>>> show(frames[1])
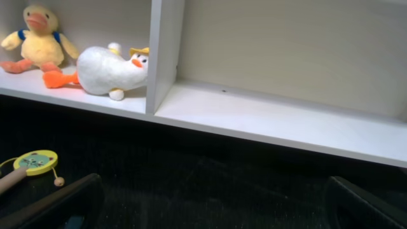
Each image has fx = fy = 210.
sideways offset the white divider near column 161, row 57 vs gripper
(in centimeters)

Left by 6.2 cm.

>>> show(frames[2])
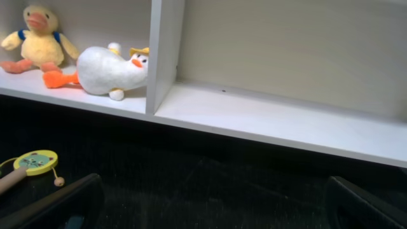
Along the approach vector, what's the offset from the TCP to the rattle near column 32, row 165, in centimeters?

14.3 cm.

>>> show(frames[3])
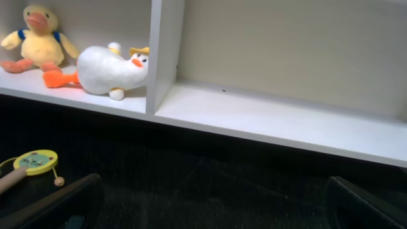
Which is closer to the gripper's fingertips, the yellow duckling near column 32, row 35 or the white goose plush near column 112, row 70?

The white goose plush.

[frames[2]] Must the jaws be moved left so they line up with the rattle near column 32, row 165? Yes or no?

Yes.

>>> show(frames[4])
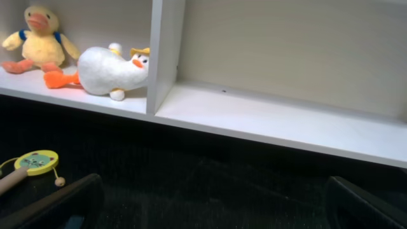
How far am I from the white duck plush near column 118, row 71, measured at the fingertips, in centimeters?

26.9 cm.

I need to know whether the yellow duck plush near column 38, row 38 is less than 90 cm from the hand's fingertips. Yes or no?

Yes.

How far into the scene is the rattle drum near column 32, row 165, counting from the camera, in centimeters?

28.8 cm.

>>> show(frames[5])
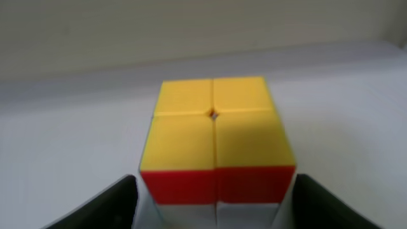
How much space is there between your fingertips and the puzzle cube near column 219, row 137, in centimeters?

2.5 cm.

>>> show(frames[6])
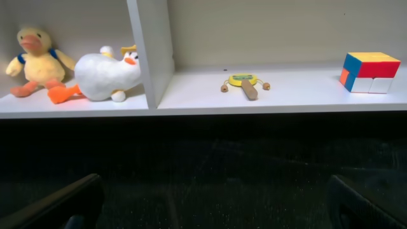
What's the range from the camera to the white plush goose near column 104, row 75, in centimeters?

31.6 cm.

